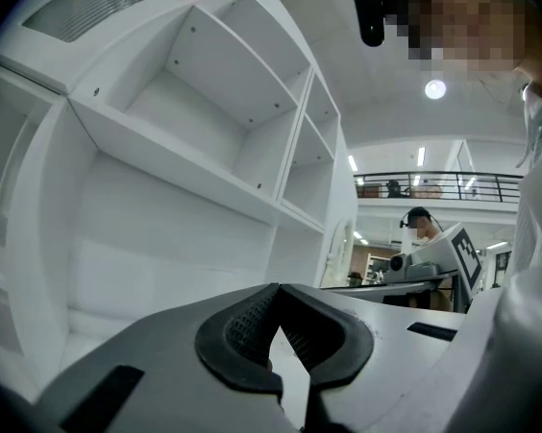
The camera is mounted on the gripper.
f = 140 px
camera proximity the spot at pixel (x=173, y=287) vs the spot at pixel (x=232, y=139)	the spot at pixel (x=173, y=287)
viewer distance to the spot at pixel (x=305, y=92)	38.6 cm
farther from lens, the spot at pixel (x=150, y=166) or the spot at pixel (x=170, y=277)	the spot at pixel (x=170, y=277)
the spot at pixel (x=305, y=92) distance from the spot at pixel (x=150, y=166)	50.0 cm
